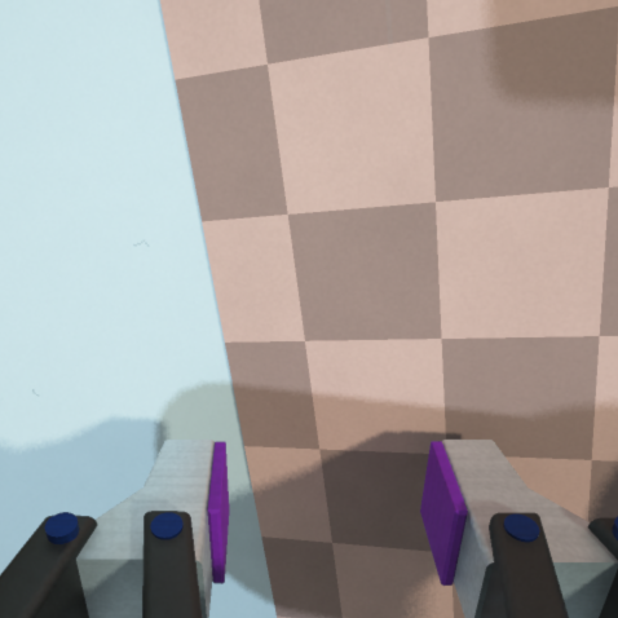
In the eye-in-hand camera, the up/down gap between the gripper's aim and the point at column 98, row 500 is 31 mm down.
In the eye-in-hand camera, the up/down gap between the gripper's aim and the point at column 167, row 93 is 62 mm up.
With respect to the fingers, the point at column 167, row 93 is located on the left.
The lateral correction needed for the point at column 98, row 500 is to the left.
